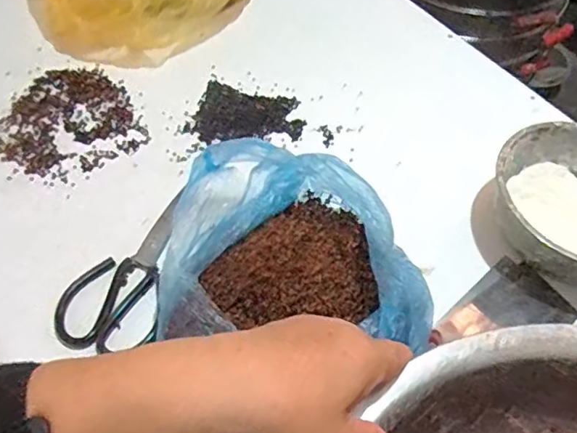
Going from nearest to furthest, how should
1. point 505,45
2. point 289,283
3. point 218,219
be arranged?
1. point 289,283
2. point 218,219
3. point 505,45

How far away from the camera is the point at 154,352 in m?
0.26

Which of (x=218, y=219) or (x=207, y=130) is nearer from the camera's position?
(x=218, y=219)

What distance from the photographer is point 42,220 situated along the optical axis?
2.157 ft

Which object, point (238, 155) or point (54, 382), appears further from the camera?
point (238, 155)

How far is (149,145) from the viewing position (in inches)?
28.86

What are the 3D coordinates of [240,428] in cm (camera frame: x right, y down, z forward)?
(-2.1, 9.1, 24.8)

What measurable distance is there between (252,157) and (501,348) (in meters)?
0.35

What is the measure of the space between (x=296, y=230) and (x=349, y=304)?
8.9 centimetres

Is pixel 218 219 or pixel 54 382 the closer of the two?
pixel 54 382

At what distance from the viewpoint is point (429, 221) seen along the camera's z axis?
694mm

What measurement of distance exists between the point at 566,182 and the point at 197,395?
62.8cm

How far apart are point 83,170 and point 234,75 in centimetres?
25.1

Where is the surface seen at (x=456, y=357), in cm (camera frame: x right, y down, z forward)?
(10.2, 8.6, 34.6)

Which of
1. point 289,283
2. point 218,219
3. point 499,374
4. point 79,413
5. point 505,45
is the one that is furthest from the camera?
point 505,45

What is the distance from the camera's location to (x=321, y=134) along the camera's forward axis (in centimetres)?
76.4

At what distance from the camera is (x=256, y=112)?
2.532 ft

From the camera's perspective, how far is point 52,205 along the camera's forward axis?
66.9cm

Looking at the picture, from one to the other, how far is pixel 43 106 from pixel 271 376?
2.069 feet

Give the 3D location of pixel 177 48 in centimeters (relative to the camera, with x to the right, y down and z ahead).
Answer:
(-16.3, -24.8, 84.7)

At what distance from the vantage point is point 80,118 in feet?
2.48

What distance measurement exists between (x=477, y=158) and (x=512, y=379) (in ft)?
1.44

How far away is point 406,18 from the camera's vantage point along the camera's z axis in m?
0.93
